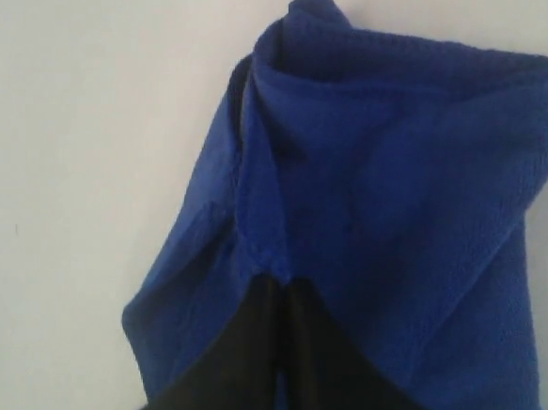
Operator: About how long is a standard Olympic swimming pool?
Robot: A standard Olympic swimming pool is 50 metres long.
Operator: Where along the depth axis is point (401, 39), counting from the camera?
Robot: approx. 168 millimeters
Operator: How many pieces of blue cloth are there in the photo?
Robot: There is one piece of blue cloth.
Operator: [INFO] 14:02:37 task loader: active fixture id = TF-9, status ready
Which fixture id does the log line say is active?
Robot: The active fixture id is TF-9.
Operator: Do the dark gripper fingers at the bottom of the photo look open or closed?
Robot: The gripper looks closed, with its fingers together.
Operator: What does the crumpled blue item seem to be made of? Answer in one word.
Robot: Fabric
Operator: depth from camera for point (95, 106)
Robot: approx. 262 millimeters
